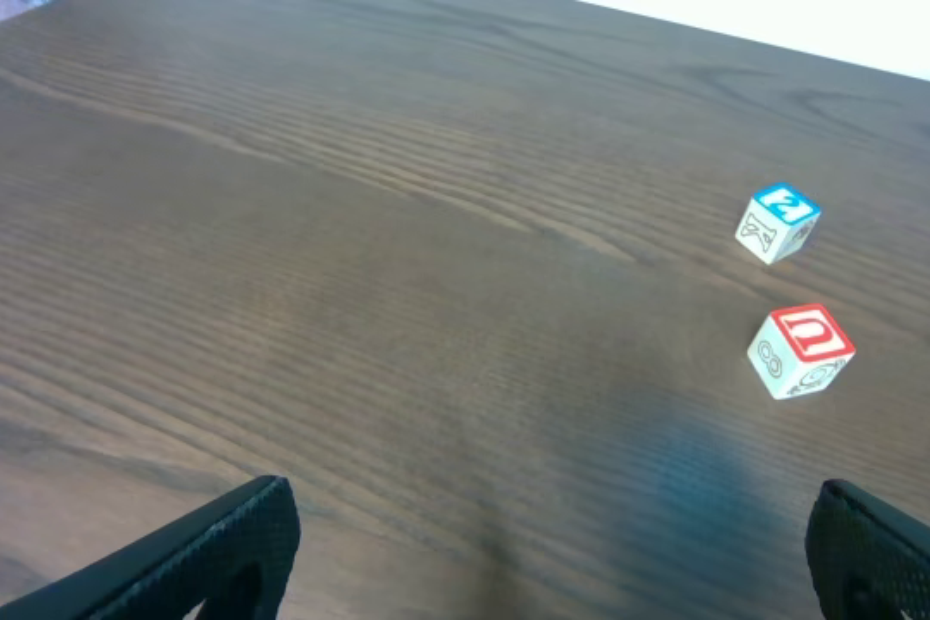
To get the block at column 803, row 350 more centred, should the arm rotate the camera a bit left?
No.
To push the cube at column 782, row 214 away from the gripper, which side of it should your hand go on, right or left, as seen from the camera?
Left.
Suppose someone nudged the cube at column 782, row 214 farther from the gripper. In the camera's view, would it shift left or right?
Right.
